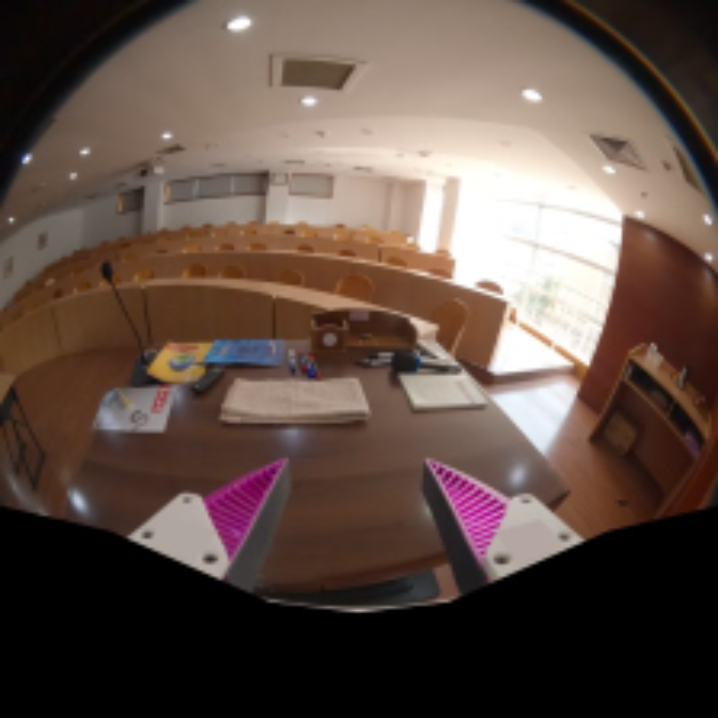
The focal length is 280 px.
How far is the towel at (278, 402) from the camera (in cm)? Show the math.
Actual span ~ 37.6 cm
Endpoints: (225, 402), (367, 402)
Apparent span = 367 - 225 = 142 px
Depth = focal length * actual span / apparent span = 280 * 37.6 / 142 = 74.1 cm
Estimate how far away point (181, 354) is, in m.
0.87
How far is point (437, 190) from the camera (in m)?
5.87
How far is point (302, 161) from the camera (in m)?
4.65
